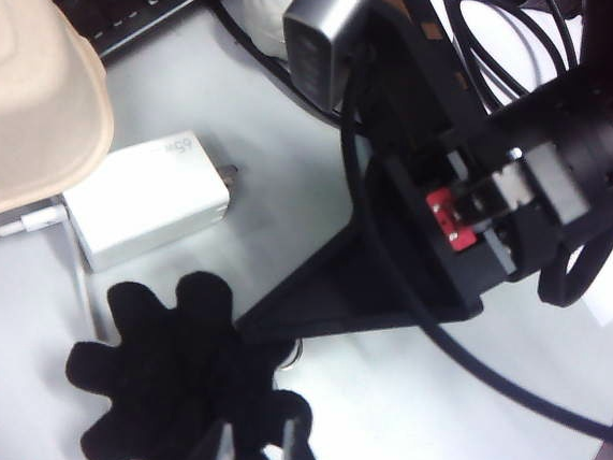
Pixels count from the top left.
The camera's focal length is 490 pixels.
[INFO] straight-line distance the spot at pixel (x=67, y=234) to the spot at pixel (x=281, y=33) (mm): 161
[INFO] true distance the spot at pixel (x=185, y=273) to the spot at pixel (x=479, y=129) (mm): 152
[INFO] the spot at pixel (x=281, y=33) distance from viewpoint (mm): 284
[INFO] which farther the spot at pixel (x=185, y=273) vs the spot at pixel (x=479, y=129): spot at pixel (x=185, y=273)
[INFO] range to the spot at pixel (x=566, y=87) (mm): 175
[INFO] the spot at pixel (x=566, y=87) to the spot at pixel (x=176, y=351) straight line (mm): 170
